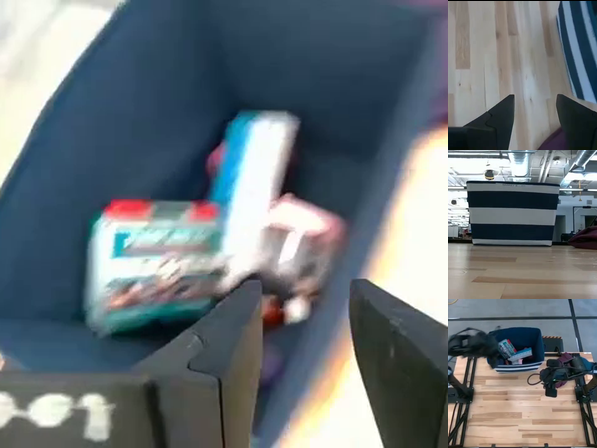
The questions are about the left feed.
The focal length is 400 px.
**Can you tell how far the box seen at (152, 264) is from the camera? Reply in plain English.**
Somewhere near 411 mm.

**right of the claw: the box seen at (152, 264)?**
no

